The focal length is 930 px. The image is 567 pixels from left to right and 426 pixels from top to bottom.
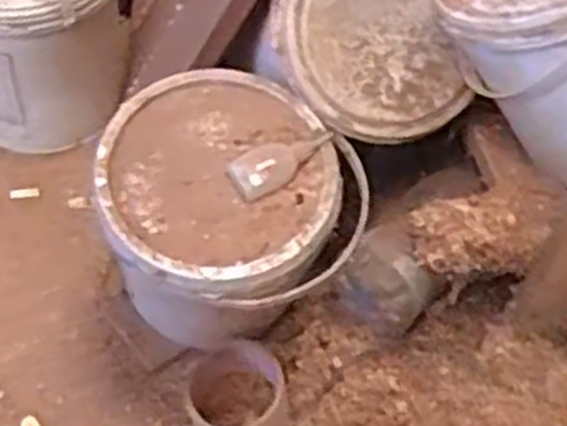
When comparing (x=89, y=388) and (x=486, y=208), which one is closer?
(x=486, y=208)

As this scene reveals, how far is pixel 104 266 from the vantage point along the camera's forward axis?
3.099 feet

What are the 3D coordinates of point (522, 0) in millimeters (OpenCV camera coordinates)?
(159, -142, 628)

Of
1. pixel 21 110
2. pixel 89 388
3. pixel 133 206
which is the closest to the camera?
pixel 133 206

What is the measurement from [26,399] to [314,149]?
348mm

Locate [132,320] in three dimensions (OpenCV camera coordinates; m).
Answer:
(-0.146, 0.103, 0.902)

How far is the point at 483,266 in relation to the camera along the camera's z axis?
2.392ft

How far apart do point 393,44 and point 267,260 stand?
0.705 ft

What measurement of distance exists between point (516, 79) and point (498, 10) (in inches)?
2.14

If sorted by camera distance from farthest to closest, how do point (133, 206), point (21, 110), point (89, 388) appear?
point (21, 110) > point (89, 388) > point (133, 206)

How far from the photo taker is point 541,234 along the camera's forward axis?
28.66 inches

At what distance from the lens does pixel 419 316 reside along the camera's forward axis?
859mm

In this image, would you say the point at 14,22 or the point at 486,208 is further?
the point at 14,22

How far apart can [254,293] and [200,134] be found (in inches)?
5.36

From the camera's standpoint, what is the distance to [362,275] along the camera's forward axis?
0.80 meters

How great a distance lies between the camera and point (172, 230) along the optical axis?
2.317ft

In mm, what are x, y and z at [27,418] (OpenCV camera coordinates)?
(-224, 179, 817)

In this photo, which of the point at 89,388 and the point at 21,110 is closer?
the point at 89,388

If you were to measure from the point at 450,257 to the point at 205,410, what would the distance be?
0.913 ft

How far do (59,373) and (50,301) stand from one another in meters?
0.09

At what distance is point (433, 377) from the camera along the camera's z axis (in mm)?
803

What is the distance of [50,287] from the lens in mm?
922

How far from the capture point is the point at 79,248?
0.95 meters
